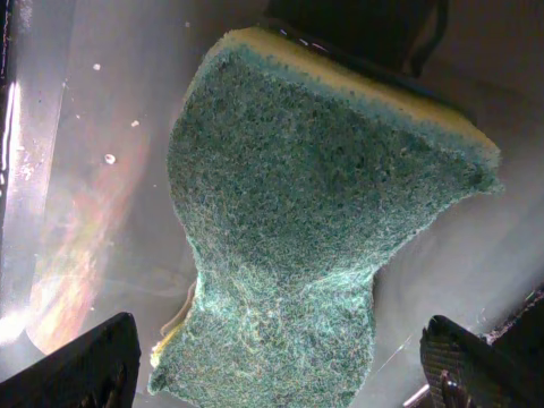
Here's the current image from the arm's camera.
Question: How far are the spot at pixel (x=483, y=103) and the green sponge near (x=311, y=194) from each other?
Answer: about 2.1 inches

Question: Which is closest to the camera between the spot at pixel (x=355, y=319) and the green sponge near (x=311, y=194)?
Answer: the green sponge near (x=311, y=194)

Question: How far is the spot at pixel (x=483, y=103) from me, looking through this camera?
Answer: about 3.7 inches

